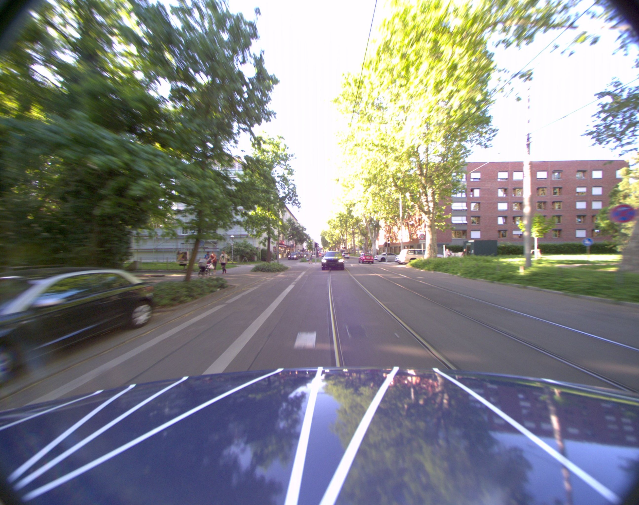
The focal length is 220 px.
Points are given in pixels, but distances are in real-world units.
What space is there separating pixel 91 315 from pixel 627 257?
1529cm

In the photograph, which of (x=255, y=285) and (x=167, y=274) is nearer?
(x=255, y=285)

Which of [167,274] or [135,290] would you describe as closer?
[135,290]

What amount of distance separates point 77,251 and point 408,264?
24.0 meters

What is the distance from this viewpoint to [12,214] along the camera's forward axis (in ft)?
27.8

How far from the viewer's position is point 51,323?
3.43 m

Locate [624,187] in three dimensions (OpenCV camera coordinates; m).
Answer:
(40.42, -9.01, 29.83)

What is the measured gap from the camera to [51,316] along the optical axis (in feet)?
10.9

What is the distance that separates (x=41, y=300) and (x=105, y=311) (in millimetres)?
927

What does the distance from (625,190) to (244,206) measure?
48.8 m

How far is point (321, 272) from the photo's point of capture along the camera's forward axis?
60.7 feet

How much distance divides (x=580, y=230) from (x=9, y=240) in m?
78.9

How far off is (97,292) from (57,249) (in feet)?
27.8

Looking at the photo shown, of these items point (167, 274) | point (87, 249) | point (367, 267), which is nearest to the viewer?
point (87, 249)

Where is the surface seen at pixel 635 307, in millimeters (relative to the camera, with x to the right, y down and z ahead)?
(8712, 1462, 6210)

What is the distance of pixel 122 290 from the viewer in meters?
4.79

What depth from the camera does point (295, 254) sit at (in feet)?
154

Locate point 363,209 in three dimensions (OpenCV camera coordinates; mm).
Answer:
(4875, -5162, 25485)

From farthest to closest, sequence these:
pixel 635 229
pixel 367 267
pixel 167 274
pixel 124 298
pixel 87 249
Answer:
pixel 367 267 > pixel 167 274 > pixel 87 249 > pixel 635 229 > pixel 124 298

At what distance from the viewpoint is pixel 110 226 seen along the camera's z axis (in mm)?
10928

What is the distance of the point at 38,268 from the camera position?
9181 mm

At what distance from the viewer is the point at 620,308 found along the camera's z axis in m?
6.47

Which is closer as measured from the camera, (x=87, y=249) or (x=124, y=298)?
(x=124, y=298)
